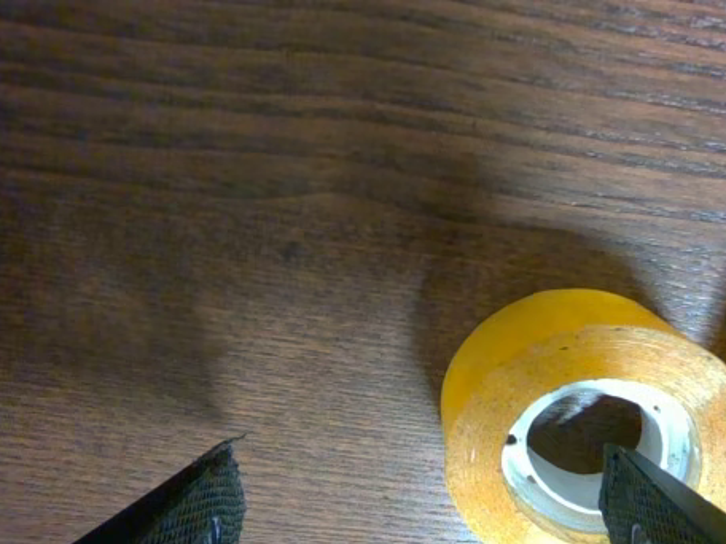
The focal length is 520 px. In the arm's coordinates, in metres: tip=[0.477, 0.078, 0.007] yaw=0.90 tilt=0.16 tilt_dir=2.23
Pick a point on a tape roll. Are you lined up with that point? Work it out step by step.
Tape roll: pixel (575, 342)
Going straight down, the gripper lands at: (423, 429)
Error right in the image: about 0.023 m
Error up in the image: about 0.029 m
Image right, in the arm's axes = (cos(yaw), sin(yaw)) = (cos(0.90), sin(0.90)) = (0.622, 0.783)
Image up, in the arm's axes = (-sin(yaw), cos(yaw)) = (-0.783, 0.622)
Move = error right * image right + error up * image up = 0.023 * (0.622, 0.783) + 0.029 * (-0.783, 0.622) = (-0.008, 0.036) m
Target = tip + move = (0.477, 0.078) + (-0.008, 0.036) = (0.469, 0.114) m
Length of the move = sqrt((-0.008)^2 + 0.036^2) = 0.037 m
Lined up (within 0.02 m)? 0.037 >= 0.02, so no
